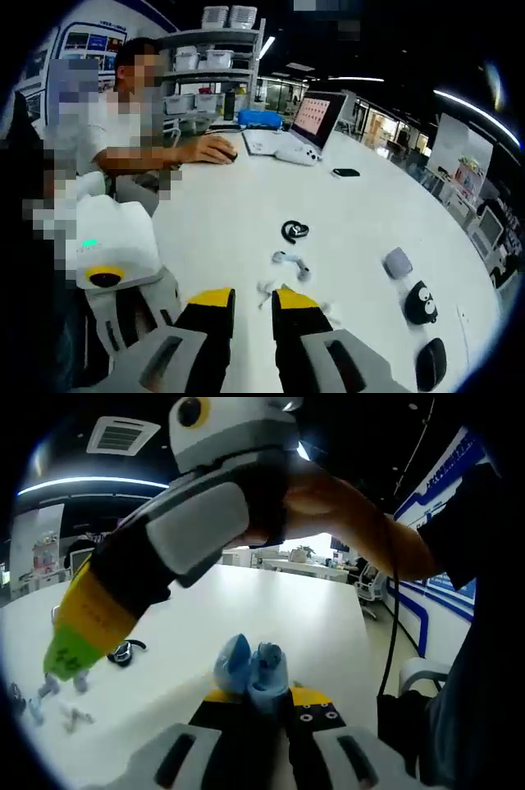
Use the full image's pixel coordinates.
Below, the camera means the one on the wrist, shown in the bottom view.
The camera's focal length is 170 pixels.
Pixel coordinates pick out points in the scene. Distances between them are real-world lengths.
From the spot at (355, 625) to the spot at (192, 620) it is 266 millimetres.
The estimated depth of the earbud case at (121, 655) from the camera is 116 millimetres.
The depth of the spot at (215, 638) is 195 millimetres.
